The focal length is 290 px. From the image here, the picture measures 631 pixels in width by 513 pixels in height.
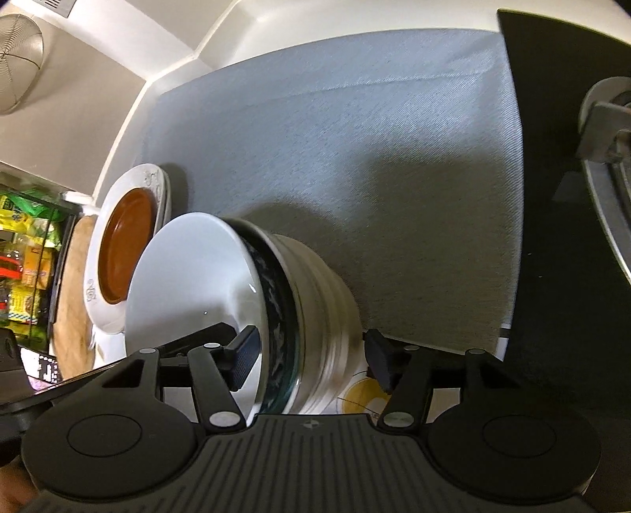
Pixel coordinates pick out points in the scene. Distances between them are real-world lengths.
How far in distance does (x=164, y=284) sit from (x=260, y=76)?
26.4cm

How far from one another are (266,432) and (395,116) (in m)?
0.220

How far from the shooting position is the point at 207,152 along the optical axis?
0.303 meters

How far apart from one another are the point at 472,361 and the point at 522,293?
9.3cm

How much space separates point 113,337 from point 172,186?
21.8 cm

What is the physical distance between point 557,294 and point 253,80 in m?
0.353

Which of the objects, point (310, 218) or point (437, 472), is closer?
point (437, 472)

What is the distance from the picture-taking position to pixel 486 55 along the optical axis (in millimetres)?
158

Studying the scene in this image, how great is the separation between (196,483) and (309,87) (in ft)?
0.972

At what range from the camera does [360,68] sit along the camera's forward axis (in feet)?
0.734

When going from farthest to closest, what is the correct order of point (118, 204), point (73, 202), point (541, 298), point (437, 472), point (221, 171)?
point (73, 202)
point (118, 204)
point (221, 171)
point (541, 298)
point (437, 472)

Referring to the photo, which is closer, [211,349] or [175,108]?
[211,349]

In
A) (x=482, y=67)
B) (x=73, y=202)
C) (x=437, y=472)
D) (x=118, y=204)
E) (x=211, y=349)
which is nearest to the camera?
(x=437, y=472)

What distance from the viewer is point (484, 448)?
0.041 m

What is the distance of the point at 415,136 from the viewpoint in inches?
7.38

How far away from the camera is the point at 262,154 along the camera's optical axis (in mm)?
258

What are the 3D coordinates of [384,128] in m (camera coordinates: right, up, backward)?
(0.056, 0.102, -0.201)

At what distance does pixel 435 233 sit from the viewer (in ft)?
0.553

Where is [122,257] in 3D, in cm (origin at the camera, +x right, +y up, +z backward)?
(-25.0, 0.9, -33.3)

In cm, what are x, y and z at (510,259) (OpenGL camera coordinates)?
(11.2, 0.3, -13.7)

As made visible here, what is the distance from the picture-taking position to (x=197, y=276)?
0.167 m

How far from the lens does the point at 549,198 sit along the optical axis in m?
0.134
